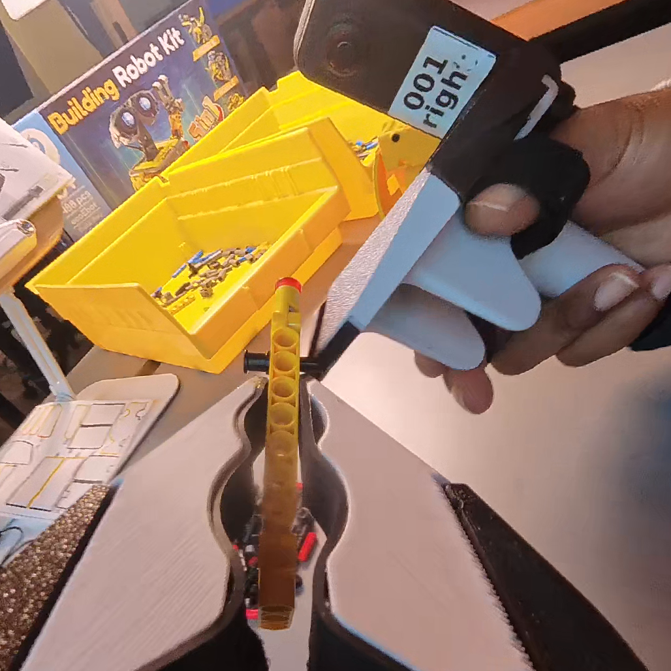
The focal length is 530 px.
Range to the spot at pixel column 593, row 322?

0.211 m

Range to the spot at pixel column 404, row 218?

0.167 m

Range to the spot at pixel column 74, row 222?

0.629 m

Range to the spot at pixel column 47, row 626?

0.061 m

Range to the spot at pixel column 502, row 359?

0.231 m

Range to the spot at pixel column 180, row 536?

0.078 m

